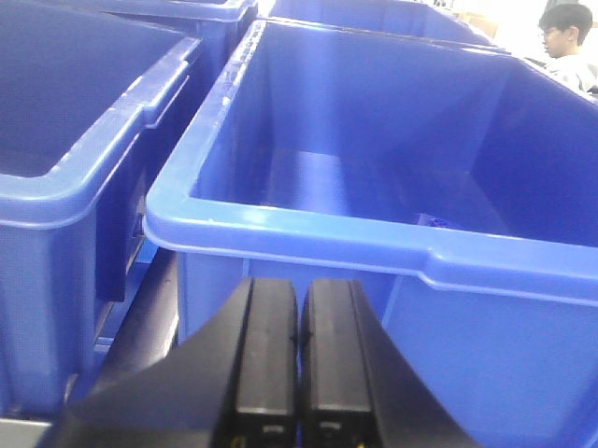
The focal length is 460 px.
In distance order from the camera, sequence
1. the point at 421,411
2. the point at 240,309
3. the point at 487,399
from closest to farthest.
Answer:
the point at 421,411 → the point at 240,309 → the point at 487,399

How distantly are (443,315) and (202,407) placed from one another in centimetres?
16.5

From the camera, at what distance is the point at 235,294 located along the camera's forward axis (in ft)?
0.36

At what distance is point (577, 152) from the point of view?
0.43m

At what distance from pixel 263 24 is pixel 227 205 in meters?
0.42

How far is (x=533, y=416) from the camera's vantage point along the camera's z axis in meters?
0.25

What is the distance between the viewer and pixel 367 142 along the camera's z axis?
2.092 feet

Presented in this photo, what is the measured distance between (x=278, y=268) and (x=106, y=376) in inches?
6.31

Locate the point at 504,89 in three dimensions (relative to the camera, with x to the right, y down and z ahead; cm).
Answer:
(27.7, -14.9, 59.6)

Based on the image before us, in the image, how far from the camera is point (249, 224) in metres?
0.18

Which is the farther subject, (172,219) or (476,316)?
(476,316)

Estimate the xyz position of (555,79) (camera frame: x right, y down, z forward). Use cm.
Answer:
(28.5, -13.4, 49.6)

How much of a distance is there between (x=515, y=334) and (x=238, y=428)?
18.0 centimetres

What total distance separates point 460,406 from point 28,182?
0.23 m

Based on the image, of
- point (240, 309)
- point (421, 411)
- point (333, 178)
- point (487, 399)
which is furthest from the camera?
point (333, 178)

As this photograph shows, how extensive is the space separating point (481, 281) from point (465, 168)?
496mm

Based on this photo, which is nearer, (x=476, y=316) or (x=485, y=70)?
(x=476, y=316)

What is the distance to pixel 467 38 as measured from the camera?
2.453ft

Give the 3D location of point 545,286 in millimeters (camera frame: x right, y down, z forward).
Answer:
(104, 33, 189)

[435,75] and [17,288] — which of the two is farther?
[435,75]

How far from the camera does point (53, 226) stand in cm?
19.0

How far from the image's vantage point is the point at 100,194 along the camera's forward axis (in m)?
0.21

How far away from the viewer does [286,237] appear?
185mm
